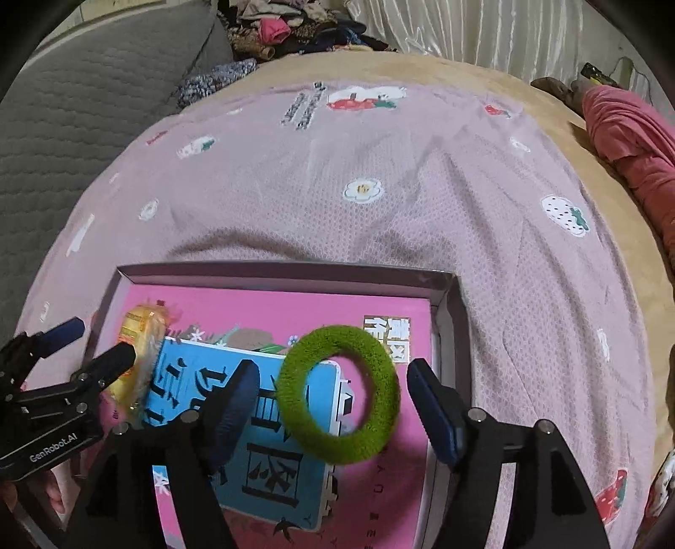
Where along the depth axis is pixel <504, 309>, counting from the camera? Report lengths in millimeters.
Seen from the camera, pixel <504, 309> lies at a depth of 159 mm.
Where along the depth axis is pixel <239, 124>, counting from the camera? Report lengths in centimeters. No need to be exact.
The distance between the lens and pixel <239, 124> is 35 cm.
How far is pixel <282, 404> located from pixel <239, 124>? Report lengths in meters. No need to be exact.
The actual distance between pixel <282, 404> and pixel <239, 124> is close to 0.43 m.
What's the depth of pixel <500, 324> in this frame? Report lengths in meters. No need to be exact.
Looking through the camera, pixel <500, 324> is about 0.15 m away.
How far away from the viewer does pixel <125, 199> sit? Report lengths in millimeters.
Pixel <125, 199> appears at a camera distance of 293 mm.
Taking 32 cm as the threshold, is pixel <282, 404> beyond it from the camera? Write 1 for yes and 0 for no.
0
